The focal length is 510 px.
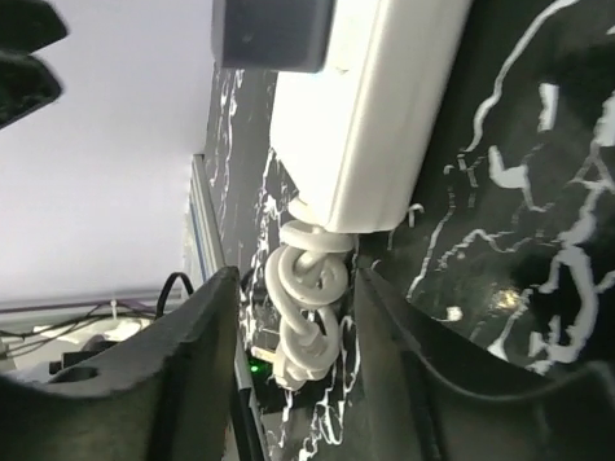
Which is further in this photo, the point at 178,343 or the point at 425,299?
the point at 425,299

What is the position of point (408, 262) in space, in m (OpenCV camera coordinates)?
(0.036, 0.011, 0.181)

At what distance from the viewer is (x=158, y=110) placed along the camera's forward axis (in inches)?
23.94

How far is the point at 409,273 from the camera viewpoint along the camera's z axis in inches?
7.10

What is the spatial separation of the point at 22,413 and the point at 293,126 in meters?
0.167

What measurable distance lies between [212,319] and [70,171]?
24.09 inches

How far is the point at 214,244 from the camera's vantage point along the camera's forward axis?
21.87 inches

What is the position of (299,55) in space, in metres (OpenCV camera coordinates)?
(-0.003, -0.057, 0.161)

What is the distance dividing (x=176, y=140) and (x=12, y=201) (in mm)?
228

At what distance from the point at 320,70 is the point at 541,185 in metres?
0.082

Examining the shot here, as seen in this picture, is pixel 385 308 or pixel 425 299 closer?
pixel 385 308

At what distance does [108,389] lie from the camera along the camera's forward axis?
0.203ft

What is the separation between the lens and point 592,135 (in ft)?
0.356

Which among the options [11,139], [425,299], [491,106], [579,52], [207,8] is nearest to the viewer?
[579,52]

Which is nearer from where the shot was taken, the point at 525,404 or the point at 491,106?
the point at 525,404

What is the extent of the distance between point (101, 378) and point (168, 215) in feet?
2.265

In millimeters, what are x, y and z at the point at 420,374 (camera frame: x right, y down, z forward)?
(16, 21, 75)

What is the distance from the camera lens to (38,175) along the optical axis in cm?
62.9

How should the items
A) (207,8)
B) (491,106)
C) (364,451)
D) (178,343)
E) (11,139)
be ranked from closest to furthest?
(178,343)
(491,106)
(364,451)
(207,8)
(11,139)

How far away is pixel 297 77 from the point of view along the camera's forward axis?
0.192 meters

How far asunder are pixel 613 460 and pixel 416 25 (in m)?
0.127

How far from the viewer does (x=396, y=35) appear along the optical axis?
13.7cm

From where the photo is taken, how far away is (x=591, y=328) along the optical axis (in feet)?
0.366
